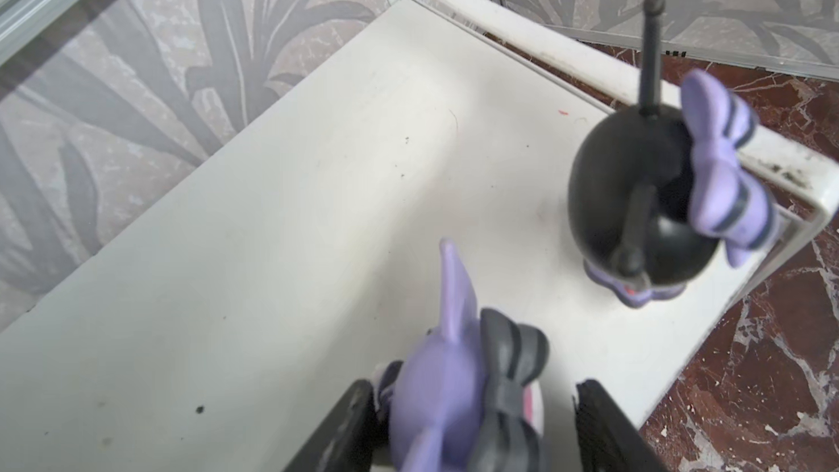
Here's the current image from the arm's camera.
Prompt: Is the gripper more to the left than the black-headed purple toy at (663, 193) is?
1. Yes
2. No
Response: 1.

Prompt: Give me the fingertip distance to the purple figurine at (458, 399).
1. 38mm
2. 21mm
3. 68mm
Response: 2.

